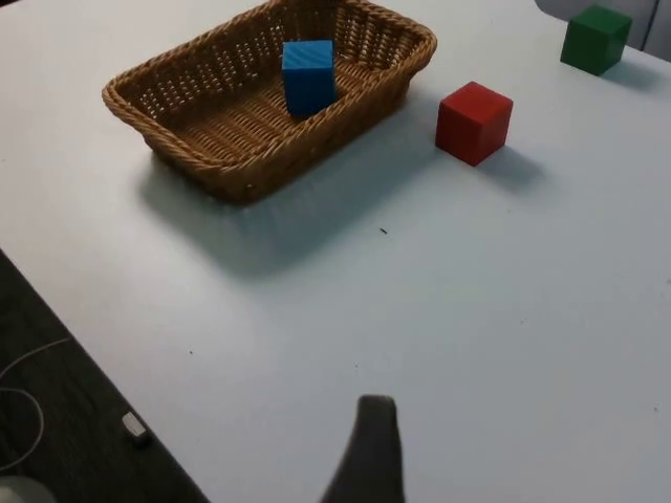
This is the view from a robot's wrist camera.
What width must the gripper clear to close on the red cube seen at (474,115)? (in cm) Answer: Around 7.3 cm
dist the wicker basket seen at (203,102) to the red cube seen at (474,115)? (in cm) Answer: Around 27.9 cm
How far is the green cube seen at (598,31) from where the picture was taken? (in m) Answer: Around 0.676 m
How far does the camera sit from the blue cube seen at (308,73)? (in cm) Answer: Around 61.3 cm
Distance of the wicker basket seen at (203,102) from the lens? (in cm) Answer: Around 66.7 cm
